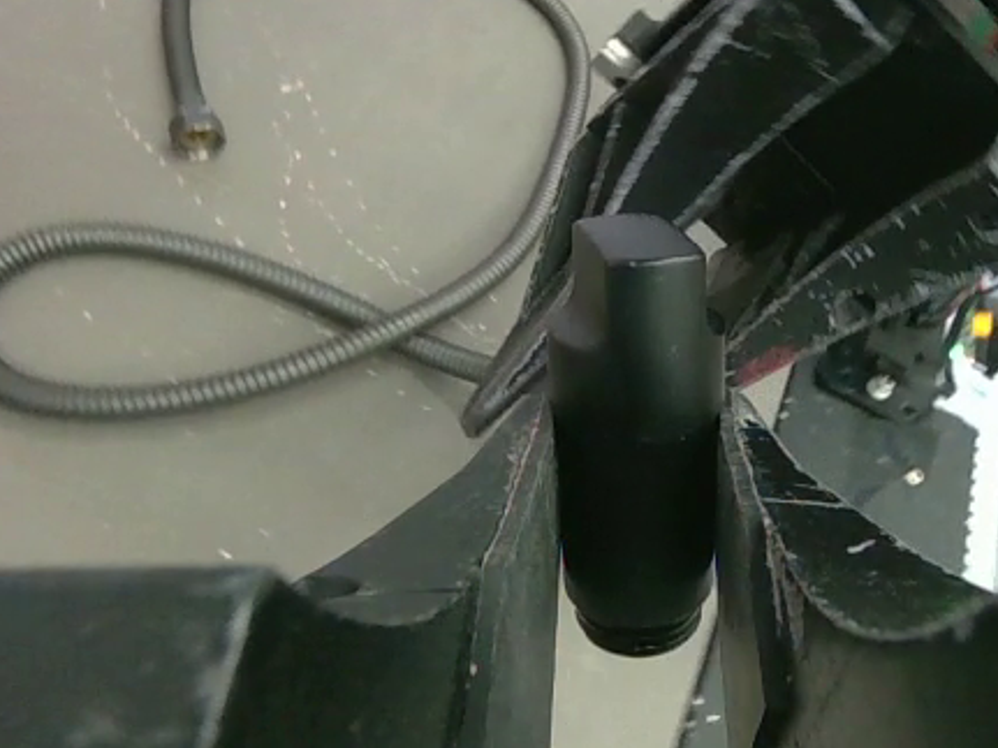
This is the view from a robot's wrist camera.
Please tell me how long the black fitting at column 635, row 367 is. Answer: 0.067 m.
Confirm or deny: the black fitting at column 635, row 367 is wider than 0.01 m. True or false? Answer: True.
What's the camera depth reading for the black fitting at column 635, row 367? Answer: 0.118 m.
